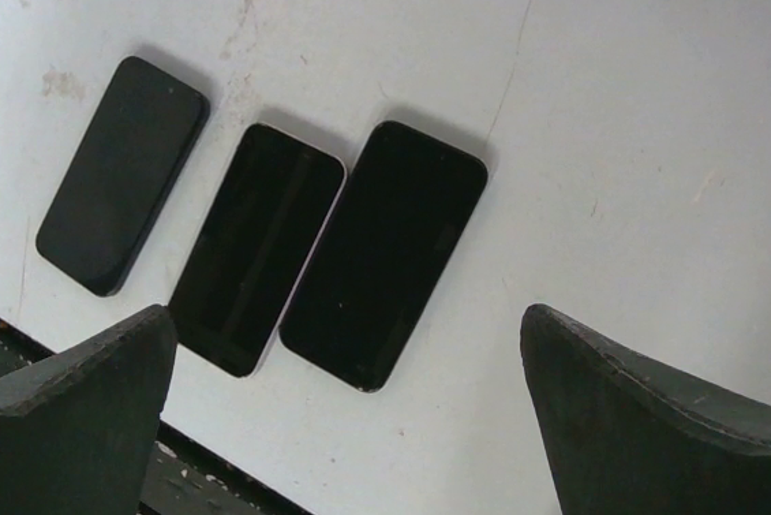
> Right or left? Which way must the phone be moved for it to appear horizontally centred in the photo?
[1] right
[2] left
1
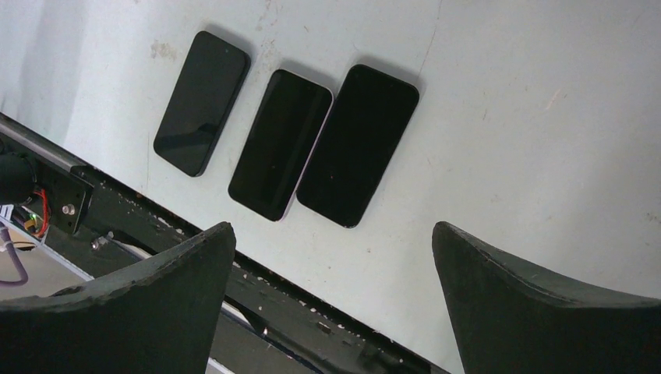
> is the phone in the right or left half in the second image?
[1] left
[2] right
1
